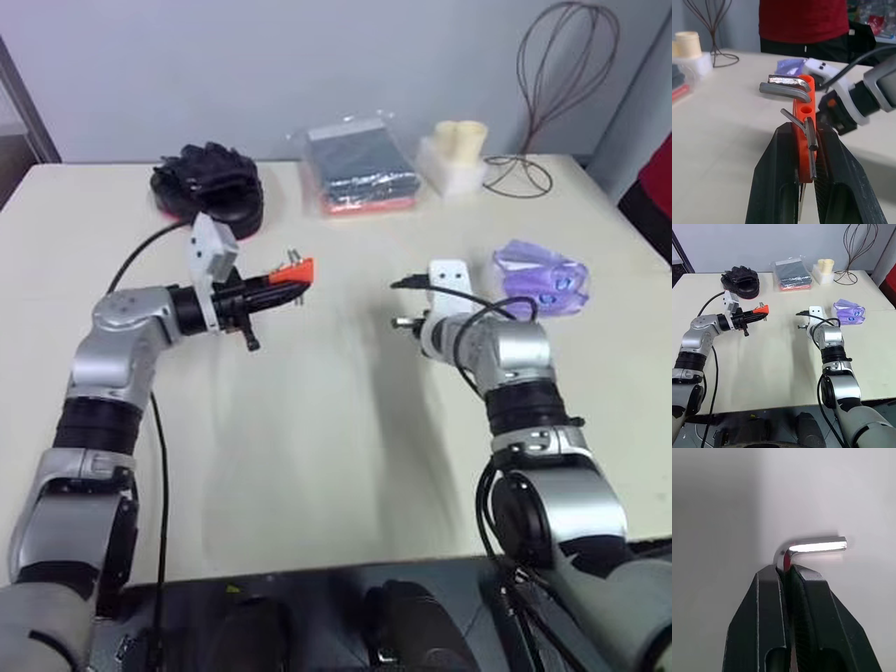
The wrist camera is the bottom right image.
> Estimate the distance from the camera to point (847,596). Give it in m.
0.100 m
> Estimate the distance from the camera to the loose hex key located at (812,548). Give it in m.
0.104 m
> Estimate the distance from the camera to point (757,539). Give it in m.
0.103 m
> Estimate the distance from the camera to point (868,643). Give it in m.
0.065 m
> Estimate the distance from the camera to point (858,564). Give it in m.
0.104 m
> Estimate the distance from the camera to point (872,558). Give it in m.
0.106 m
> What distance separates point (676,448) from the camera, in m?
0.110 m
